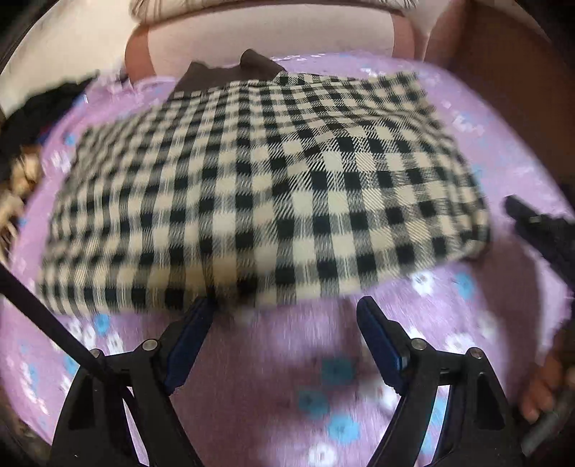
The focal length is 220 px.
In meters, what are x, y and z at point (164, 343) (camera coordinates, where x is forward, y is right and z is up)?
(0.070, -0.047, -0.040)

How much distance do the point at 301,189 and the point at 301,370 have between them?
0.350ft

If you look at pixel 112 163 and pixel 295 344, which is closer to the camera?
pixel 295 344

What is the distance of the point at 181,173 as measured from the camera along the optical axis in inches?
5.96

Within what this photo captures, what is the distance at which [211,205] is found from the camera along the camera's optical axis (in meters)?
0.140

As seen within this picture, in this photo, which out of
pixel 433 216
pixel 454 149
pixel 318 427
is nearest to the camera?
pixel 318 427

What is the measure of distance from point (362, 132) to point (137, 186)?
18.0cm

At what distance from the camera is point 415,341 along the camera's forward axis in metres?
0.070

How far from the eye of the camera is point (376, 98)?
20.9 centimetres

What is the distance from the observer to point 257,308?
0.130 meters

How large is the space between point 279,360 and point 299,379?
17 mm

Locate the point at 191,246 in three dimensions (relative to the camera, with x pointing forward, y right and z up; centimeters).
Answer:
(13.3, -6.1, -0.4)

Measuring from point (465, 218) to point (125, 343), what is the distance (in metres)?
0.268

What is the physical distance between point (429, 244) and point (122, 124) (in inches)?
13.67

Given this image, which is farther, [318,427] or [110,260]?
[110,260]

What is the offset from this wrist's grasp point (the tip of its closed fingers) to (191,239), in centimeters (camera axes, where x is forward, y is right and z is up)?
(0.4, -6.1, 3.5)

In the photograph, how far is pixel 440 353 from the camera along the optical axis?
62 mm

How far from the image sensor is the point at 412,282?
130 millimetres

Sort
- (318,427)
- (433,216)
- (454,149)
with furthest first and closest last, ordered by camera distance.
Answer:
(454,149) → (433,216) → (318,427)

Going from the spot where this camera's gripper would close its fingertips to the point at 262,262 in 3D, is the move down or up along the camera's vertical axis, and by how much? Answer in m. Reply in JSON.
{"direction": "up", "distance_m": 0.022}

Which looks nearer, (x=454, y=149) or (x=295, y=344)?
(x=295, y=344)

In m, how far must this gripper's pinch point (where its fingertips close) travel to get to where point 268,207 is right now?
0.055

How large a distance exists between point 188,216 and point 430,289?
173 millimetres

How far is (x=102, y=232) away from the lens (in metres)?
0.138

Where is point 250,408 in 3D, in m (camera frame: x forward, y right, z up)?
(0.099, -0.020, -0.097)

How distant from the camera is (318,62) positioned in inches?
12.92

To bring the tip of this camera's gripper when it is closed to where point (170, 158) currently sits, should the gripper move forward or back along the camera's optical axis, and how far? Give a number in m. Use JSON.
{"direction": "forward", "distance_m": 0.029}
